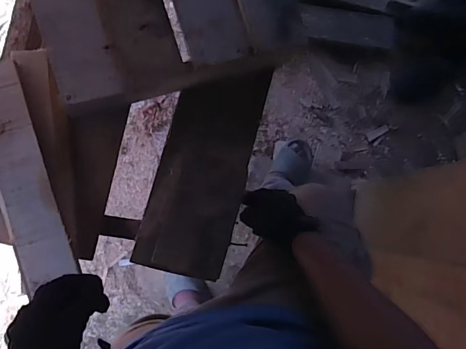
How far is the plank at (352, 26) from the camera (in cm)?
144.3
